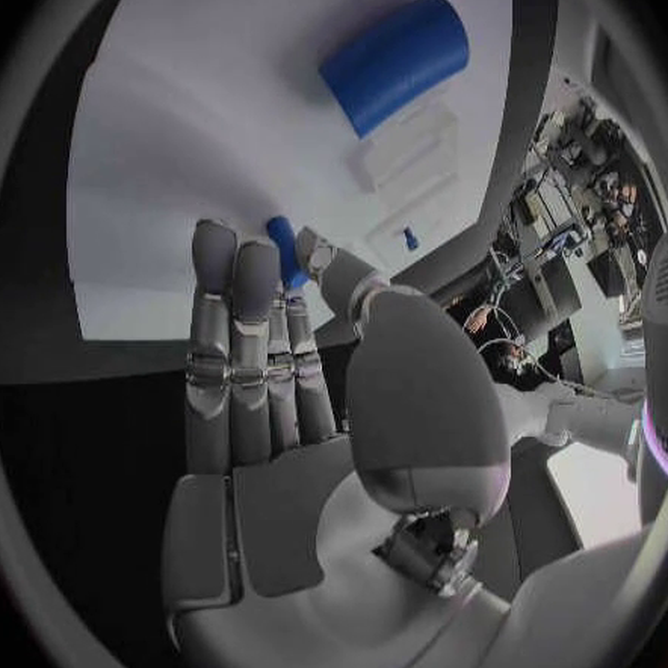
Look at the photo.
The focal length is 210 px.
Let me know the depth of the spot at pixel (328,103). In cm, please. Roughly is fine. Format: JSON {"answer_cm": 8}
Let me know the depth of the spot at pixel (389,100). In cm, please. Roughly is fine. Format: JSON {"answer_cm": 6}
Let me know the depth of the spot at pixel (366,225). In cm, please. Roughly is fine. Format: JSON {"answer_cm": 19}
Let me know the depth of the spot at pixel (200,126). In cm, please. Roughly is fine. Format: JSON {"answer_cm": 6}
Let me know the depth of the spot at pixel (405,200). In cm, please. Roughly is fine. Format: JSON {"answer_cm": 17}
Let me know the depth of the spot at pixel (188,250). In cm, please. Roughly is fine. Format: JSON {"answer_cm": 13}
